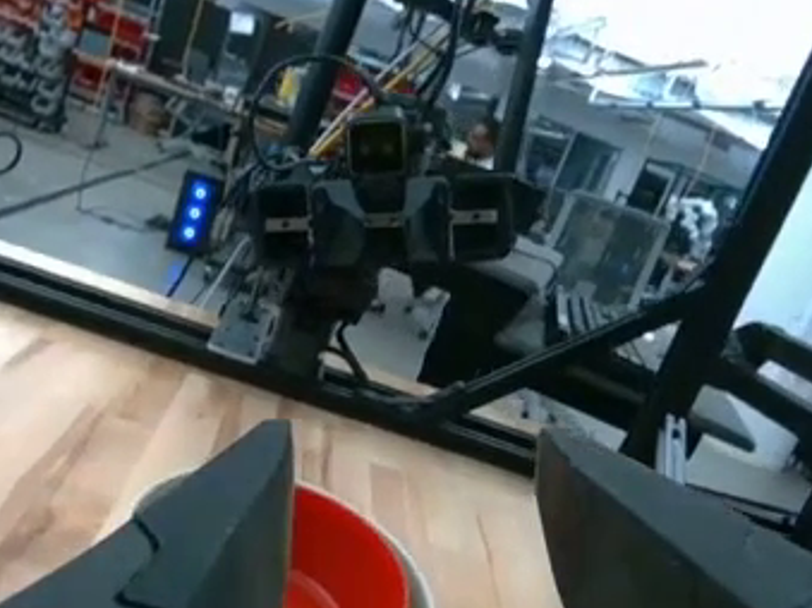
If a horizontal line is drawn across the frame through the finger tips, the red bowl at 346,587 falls below it.
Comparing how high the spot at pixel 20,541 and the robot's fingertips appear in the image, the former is lower.
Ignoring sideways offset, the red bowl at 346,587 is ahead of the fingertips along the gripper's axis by 21.9 cm.
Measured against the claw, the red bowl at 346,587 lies left.
